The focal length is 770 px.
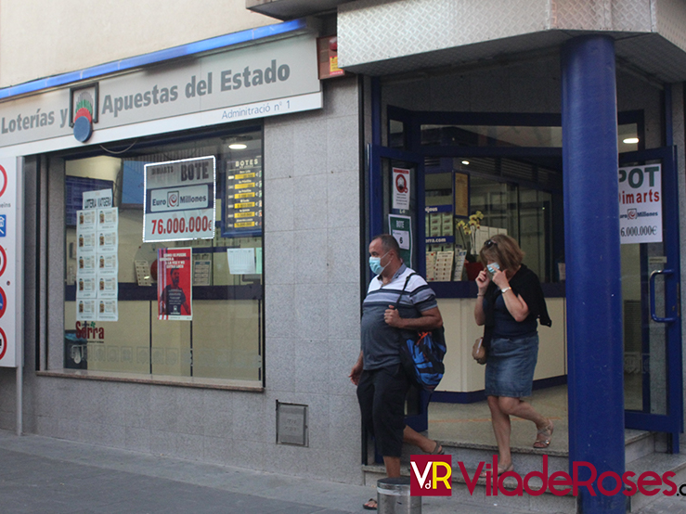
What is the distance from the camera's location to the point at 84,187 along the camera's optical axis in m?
9.22

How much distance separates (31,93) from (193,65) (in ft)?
8.65

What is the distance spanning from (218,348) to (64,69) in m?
3.92

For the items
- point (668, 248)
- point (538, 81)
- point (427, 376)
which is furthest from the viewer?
point (538, 81)

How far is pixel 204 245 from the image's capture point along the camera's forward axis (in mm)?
8096

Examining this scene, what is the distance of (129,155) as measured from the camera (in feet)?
28.4

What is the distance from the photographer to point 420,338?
223 inches

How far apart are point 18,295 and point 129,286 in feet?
4.59

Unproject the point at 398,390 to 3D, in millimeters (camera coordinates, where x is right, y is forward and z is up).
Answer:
(408, 5640, -976)

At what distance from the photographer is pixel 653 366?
22.9 ft

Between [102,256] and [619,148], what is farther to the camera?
[102,256]

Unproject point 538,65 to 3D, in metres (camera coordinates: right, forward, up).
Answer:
(2.03, 7.97, 1.98)

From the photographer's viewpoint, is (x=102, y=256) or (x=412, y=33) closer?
(x=412, y=33)

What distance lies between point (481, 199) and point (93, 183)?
479 cm

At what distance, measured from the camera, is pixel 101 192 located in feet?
29.7

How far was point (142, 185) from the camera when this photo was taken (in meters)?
8.63

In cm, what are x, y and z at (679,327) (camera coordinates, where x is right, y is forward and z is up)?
(294, 672, -62)

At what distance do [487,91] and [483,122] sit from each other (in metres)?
0.39

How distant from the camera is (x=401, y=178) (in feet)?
23.0

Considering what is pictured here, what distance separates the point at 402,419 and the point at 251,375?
2381 millimetres

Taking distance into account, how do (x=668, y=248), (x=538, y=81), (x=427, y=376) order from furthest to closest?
(x=538, y=81)
(x=668, y=248)
(x=427, y=376)

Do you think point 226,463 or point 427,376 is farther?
point 226,463

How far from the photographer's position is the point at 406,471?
632 cm
